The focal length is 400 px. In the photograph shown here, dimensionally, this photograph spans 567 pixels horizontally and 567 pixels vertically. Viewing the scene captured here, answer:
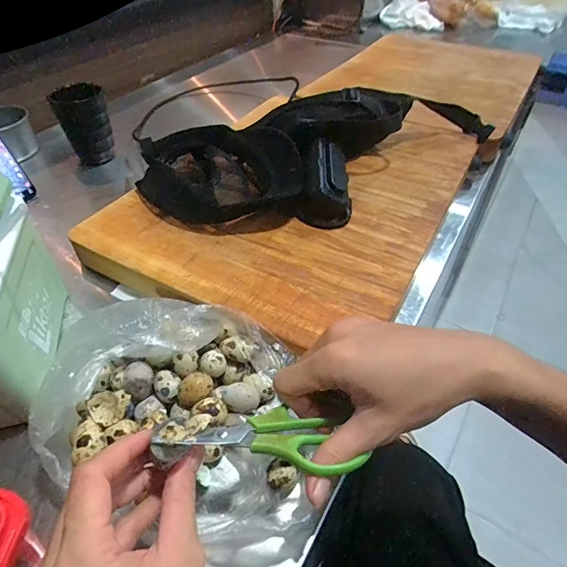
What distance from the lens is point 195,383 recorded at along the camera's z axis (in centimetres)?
32.9

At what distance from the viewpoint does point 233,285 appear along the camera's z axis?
409mm

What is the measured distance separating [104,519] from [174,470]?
5.2 centimetres

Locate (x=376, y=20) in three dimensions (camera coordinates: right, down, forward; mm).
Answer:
(288, -817, 1256)

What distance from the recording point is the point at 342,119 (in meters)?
0.53

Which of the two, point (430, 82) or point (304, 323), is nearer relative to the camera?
point (304, 323)

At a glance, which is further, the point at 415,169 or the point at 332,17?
the point at 332,17

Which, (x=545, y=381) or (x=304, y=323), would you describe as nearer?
(x=545, y=381)

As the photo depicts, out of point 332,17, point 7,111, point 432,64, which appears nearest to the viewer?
point 7,111

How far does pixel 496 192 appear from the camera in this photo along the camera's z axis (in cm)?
168.8

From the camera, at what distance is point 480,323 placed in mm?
1421

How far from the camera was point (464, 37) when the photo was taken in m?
1.25

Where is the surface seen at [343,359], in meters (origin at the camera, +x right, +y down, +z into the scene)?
(0.038, 0.048, 0.256)

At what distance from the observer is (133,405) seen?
0.34 metres

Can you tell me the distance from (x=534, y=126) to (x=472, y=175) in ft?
6.89

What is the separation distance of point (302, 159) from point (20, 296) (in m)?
0.34

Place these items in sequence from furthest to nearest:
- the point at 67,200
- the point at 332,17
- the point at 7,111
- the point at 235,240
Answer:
the point at 332,17 → the point at 67,200 → the point at 7,111 → the point at 235,240

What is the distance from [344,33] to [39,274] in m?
1.20

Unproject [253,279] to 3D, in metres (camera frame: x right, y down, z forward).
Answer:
(-0.031, -0.004, 0.415)

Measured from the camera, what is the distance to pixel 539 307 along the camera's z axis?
4.845 feet

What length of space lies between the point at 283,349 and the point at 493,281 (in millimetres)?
1392

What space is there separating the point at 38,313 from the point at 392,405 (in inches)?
12.74

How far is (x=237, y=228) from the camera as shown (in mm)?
476
